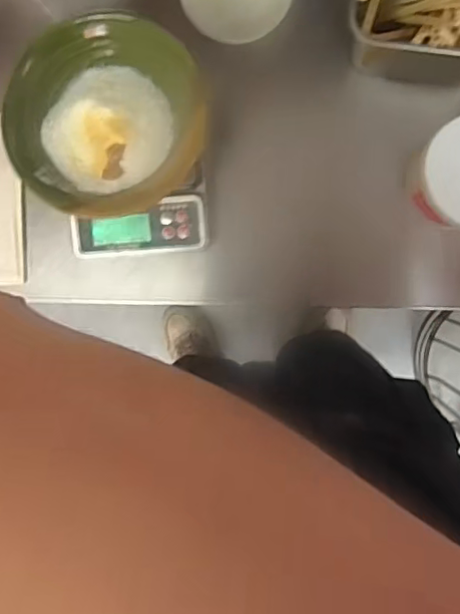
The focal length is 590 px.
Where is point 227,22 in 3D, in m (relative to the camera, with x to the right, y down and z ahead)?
(-0.003, -0.319, 0.618)

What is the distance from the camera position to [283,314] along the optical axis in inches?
57.93

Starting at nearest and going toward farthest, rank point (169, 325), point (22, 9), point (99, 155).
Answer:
1. point (99, 155)
2. point (22, 9)
3. point (169, 325)

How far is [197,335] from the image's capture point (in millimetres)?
1468

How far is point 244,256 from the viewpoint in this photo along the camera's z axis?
1412 millimetres

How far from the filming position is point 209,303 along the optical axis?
4.744 ft

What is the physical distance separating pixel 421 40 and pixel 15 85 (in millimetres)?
405

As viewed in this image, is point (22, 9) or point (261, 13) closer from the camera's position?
point (261, 13)

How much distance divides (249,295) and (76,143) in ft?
2.90

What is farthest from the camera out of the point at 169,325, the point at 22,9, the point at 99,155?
the point at 169,325

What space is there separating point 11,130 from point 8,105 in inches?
1.01

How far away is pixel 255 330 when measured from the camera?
1.48 metres

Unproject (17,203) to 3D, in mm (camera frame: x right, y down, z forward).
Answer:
(-252, -126, 705)

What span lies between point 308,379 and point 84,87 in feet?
1.44

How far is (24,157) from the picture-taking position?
59.1cm

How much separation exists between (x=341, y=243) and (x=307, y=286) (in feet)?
0.45

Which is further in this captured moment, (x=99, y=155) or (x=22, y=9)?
(x=22, y=9)

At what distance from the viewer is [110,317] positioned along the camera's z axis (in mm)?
1532

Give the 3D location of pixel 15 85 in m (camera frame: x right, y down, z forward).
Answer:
(-0.218, -0.225, 0.579)

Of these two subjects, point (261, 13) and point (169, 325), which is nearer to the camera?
point (261, 13)

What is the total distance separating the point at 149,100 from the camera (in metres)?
0.60

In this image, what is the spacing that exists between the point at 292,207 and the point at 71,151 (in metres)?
0.83

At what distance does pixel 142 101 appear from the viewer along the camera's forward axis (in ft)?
1.95
